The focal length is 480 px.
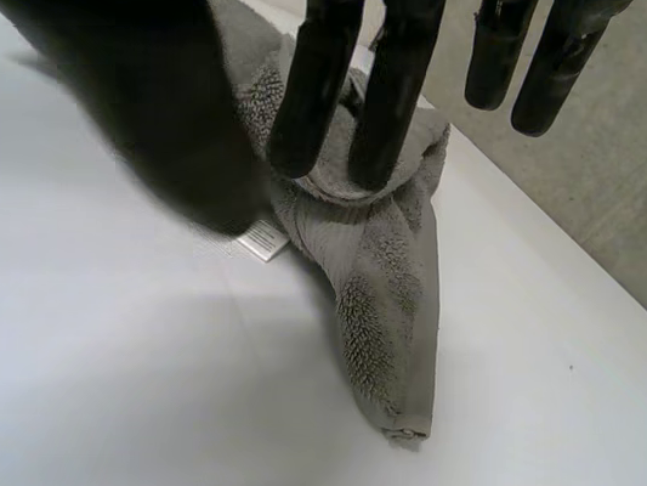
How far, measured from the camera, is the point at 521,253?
477mm

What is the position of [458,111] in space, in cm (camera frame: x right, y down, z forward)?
(22.6, -22.1, 78.8)

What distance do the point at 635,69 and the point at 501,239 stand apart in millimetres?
321

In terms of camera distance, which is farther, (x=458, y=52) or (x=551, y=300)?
(x=458, y=52)

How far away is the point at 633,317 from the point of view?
0.503 metres

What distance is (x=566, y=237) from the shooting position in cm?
61.4

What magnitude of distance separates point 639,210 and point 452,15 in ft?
1.515

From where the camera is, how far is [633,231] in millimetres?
573

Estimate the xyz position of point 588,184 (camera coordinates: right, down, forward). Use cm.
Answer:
(35.2, -7.8, 61.8)

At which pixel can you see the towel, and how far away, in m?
[380, 299], 0.222 m

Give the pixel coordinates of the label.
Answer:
(262, 241)

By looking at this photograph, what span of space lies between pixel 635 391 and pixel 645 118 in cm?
37.0

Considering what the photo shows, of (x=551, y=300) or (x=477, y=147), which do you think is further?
(x=477, y=147)

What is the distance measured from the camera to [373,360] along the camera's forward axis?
8.54 inches

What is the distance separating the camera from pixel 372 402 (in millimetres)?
215

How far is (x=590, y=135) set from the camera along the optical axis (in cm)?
61.9

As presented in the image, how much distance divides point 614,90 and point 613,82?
11 millimetres

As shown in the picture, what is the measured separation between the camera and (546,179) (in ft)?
2.175
